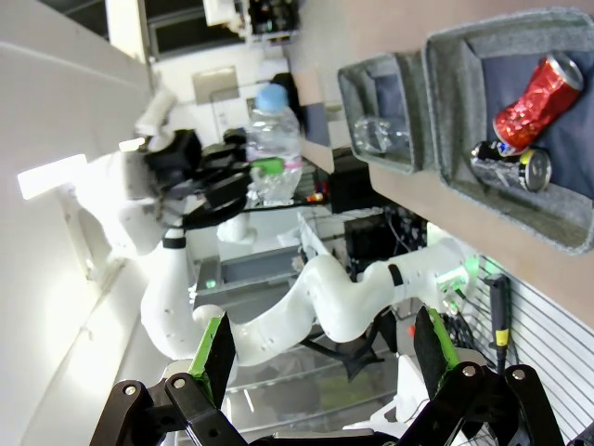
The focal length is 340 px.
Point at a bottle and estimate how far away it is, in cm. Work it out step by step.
Position in the image: (273, 152)
Endpoints: (247, 145), (300, 142)
Size in pixels = √((300 − 247)² + (145 − 142)²) = 53 px
Real size ≈ 6.3 cm
Depth = focal length × real size / size in pixels = 340 × 6.3 / 53 = 40.4 cm
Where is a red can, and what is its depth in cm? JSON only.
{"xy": [555, 84], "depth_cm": 23.6}
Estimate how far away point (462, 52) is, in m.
0.40
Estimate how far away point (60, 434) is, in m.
1.38
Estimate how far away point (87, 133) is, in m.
2.75
